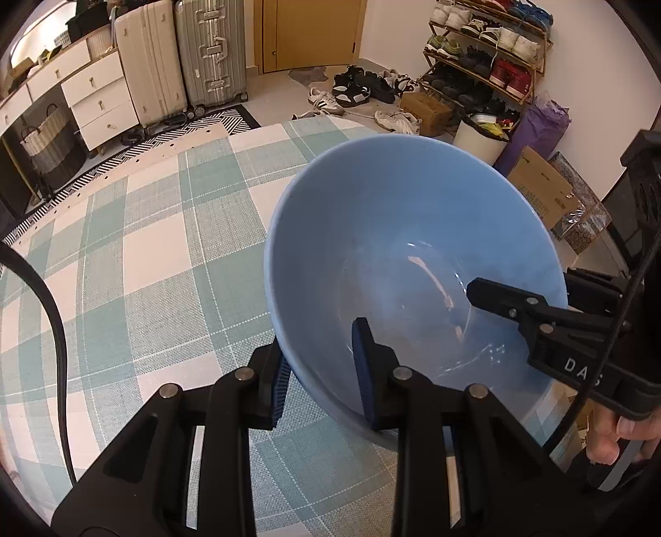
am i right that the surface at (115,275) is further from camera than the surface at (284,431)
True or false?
true
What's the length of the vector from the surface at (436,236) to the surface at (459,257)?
A straight line from the surface at (436,236) to the surface at (459,257) would be 26 mm long.
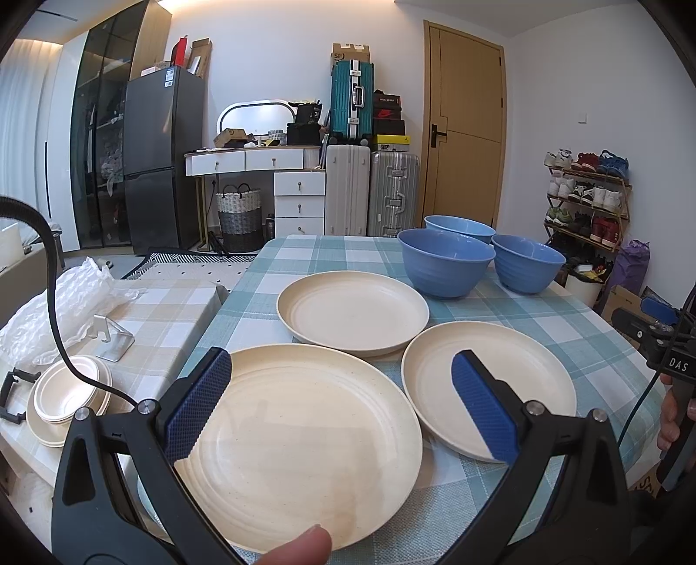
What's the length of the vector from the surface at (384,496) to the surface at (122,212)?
A straight line from the surface at (384,496) to the surface at (122,212) would be 2839 mm long.
